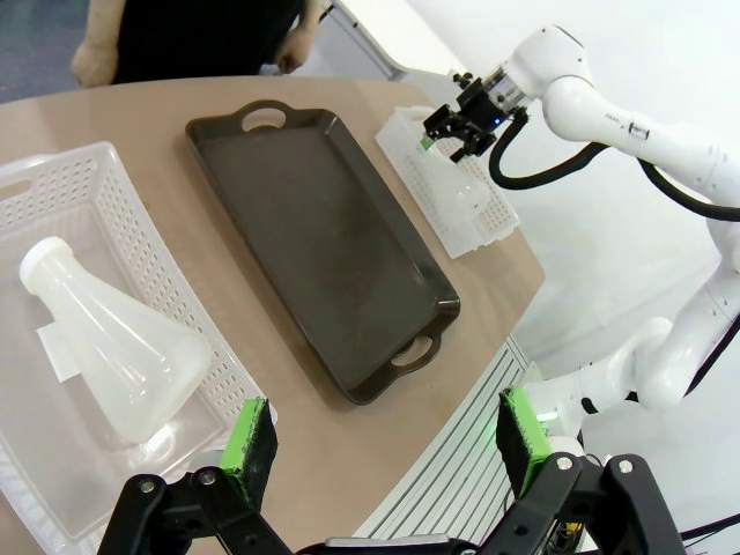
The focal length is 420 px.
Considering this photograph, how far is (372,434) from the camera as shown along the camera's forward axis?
0.457 metres

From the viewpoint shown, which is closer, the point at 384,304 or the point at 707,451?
the point at 384,304

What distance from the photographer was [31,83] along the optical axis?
43.38 inches

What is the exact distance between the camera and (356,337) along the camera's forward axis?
504mm

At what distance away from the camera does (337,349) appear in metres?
0.476

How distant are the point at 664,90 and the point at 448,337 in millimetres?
1213

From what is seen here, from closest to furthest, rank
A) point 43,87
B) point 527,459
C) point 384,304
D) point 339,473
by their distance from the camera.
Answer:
point 527,459 → point 339,473 → point 384,304 → point 43,87

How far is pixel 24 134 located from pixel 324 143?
0.436 meters

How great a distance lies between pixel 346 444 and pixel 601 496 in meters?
0.376

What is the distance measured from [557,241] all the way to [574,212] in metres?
0.136

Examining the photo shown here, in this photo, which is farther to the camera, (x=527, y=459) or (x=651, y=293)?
(x=651, y=293)

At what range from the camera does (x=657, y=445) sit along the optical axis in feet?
4.249

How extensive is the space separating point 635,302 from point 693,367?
2.929 ft

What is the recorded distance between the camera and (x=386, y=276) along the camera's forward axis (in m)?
0.588

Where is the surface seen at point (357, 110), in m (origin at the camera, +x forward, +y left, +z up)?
(0.749, 0.022, 0.327)

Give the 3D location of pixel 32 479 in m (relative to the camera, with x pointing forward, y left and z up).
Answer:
(0.220, 0.259, -0.151)

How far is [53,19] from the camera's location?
4.055 feet

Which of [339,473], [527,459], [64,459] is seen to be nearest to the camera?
[527,459]

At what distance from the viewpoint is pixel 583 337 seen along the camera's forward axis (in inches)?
61.65

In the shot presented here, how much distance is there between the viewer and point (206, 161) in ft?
1.537

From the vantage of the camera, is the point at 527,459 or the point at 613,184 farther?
the point at 613,184

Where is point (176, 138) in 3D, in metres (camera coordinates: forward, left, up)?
(0.452, 0.235, 0.176)

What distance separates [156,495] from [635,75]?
1.592m
